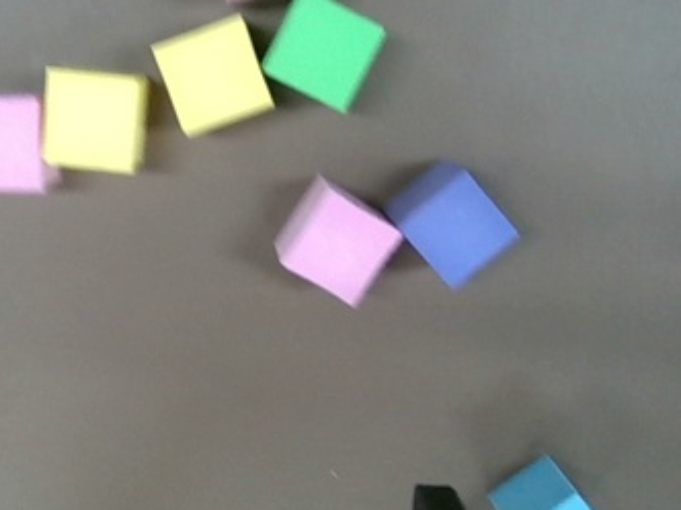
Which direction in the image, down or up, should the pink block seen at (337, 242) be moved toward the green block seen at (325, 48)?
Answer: Up.
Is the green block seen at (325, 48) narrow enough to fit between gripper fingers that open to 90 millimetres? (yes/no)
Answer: Yes.
